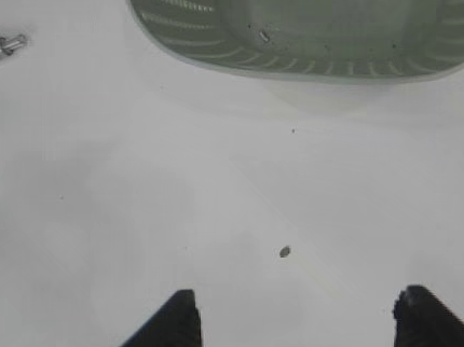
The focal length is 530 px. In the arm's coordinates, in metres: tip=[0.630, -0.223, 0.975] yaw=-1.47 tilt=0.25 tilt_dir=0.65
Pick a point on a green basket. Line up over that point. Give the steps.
Green basket: at (319, 18)
Where the gripper would land: (330, 168)
Gap right in the picture ≈ -0.007 m
Gap up in the picture ≈ 0.081 m
Picture right, in the arm's axes = (cos(yaw), sin(yaw)) = (cos(-1.47), sin(-1.47)) = (0.101, -0.995)
Picture up, in the arm's axes = (-sin(yaw), cos(yaw)) = (0.995, 0.101)
Move = gap right × picture right + gap up × picture up = -0.007 × (0.101, -0.995) + 0.081 × (0.995, 0.101) = (0.080, 0.015) m
Target = tip + move = (0.630, -0.223) + (0.080, 0.015) = (0.710, -0.208) m
Distance to move = √(0.080² + 0.015²) = 0.081 m
Already lined up (within 0.02 m)? 0.081 ≥ 0.02, so no
